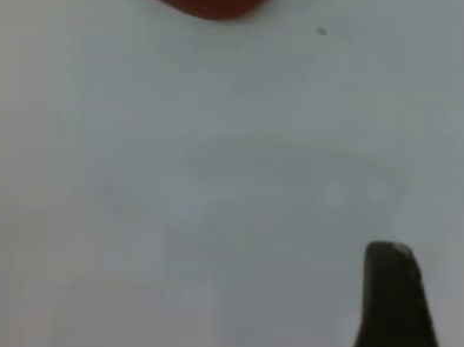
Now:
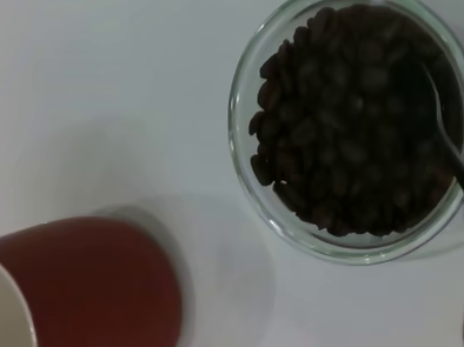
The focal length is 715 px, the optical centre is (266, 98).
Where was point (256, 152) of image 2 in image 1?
out of view
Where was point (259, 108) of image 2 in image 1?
out of view
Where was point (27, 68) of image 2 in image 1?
out of view
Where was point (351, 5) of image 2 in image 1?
out of view
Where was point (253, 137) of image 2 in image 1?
out of view
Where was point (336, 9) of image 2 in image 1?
out of view
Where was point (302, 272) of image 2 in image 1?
out of view
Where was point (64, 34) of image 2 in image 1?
out of view
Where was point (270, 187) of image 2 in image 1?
out of view
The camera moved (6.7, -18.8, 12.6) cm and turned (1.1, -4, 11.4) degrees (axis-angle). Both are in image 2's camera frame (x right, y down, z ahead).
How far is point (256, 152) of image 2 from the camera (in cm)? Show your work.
Match in image 1: out of view, so can't triangulate
Depth ~ 24.3 cm
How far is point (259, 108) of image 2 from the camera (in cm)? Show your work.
Match in image 1: out of view, so can't triangulate
Depth ~ 24.4 cm
